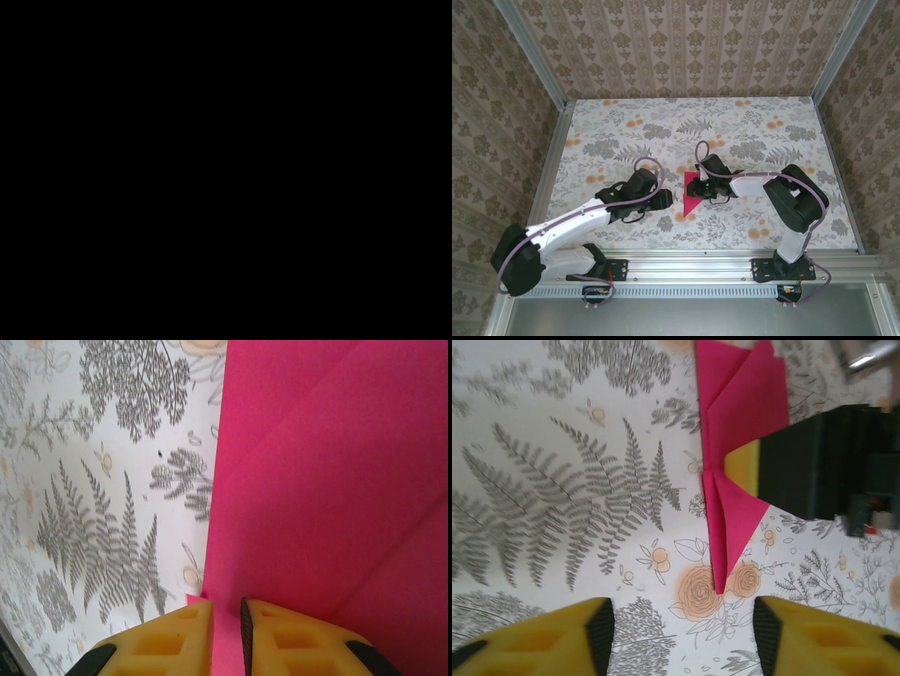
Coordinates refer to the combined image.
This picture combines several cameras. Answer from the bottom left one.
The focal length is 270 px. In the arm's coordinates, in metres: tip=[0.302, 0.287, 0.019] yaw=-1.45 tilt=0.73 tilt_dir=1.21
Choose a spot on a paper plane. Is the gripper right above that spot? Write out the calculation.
Paper plane: at (329, 480)
Going straight down, the gripper lands at: (236, 606)
Offset right in the picture ≈ 0.032 m
Offset up in the picture ≈ 0.045 m
Picture right, in the arm's axes = (cos(yaw), sin(yaw)) = (cos(-1.45), sin(-1.45)) = (0.121, -0.993)
Picture up, in the arm's axes = (-sin(yaw), cos(yaw)) = (0.993, 0.121)
Move = offset right * picture right + offset up * picture up = 0.032 * (0.121, -0.993) + 0.045 * (0.993, 0.121) = (0.049, -0.026) m
New position = tip + move = (0.302, 0.287) + (0.049, -0.026) = (0.351, 0.261) m
Length of the move = sqrt(0.049^2 + (-0.026)^2) = 0.055 m
Lined up (within 0.02 m)? 0.055 >= 0.02, so no
